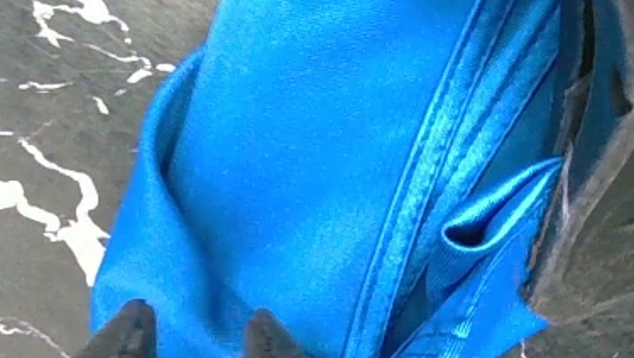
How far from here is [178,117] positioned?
0.585 feet

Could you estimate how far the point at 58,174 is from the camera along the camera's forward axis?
7.40 inches

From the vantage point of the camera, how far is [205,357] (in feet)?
0.57

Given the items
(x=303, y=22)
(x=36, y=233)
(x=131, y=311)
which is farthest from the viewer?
(x=36, y=233)

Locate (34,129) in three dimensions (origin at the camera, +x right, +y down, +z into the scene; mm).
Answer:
(-74, -13, 184)

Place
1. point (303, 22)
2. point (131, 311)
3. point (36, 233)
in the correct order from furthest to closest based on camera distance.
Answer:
point (36, 233)
point (303, 22)
point (131, 311)

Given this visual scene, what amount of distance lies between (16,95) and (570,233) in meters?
0.14

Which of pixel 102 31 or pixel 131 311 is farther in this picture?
pixel 102 31

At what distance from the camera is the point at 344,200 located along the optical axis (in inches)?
7.18

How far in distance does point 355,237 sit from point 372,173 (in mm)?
16

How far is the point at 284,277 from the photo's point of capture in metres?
0.18

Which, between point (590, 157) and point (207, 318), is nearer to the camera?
point (590, 157)

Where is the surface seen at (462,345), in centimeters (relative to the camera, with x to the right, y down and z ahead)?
(3.4, 4.0, 17.8)

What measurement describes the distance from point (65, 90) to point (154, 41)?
0.03 meters

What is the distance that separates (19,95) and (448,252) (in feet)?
0.37

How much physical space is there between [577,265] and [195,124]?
0.297 ft

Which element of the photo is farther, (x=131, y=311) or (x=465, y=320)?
(x=465, y=320)

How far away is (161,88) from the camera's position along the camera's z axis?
0.18m

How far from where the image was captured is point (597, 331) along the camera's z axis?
20.5cm

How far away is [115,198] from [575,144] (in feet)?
0.36

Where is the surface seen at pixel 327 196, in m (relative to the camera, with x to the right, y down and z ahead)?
(0.002, 0.005, 0.182)

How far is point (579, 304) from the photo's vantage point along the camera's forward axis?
17.7 centimetres

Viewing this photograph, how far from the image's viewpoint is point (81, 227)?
193mm
